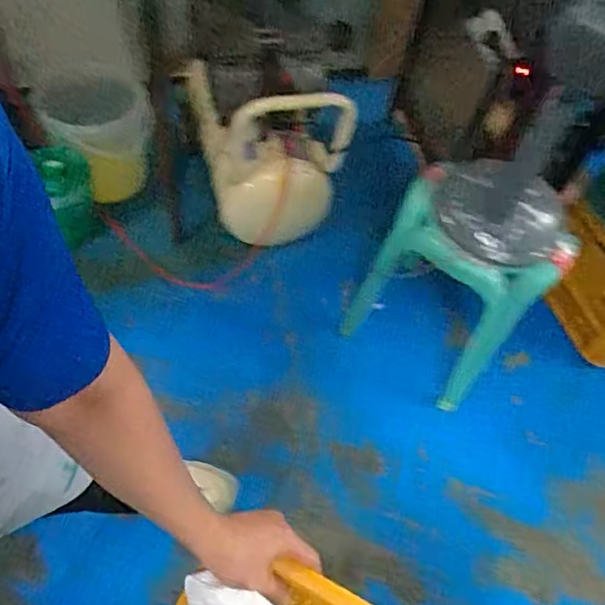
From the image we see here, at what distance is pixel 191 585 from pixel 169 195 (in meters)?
1.115

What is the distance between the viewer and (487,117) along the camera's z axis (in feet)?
4.800

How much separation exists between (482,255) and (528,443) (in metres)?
0.545

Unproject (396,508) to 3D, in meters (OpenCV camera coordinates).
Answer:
(0.197, 0.432, 1.189)

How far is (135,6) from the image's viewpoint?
1.271 meters

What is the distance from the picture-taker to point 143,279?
1384 millimetres

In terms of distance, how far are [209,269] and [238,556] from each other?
97.6 centimetres

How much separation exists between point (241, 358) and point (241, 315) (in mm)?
109

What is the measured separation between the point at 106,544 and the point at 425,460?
2.231ft

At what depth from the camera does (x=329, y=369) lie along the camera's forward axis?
1.395 m

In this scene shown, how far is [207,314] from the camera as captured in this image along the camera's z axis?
1.385 m

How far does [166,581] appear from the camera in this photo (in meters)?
1.063

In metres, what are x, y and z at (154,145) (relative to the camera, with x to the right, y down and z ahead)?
(-0.375, -0.397, 1.432)

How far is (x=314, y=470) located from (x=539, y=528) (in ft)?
1.630

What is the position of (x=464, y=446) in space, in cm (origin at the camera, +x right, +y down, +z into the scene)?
(36.7, 32.6, 128.2)

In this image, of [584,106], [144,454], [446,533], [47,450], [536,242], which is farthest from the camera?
[584,106]

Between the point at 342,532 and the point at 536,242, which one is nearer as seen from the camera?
the point at 536,242

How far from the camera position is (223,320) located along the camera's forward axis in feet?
4.563

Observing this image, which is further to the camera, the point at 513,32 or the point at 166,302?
the point at 166,302

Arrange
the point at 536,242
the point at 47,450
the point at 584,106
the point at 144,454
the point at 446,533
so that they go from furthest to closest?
the point at 584,106
the point at 446,533
the point at 536,242
the point at 47,450
the point at 144,454

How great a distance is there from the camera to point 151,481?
42.8cm

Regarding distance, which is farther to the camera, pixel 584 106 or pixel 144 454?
pixel 584 106

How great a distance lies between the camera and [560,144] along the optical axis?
1448mm
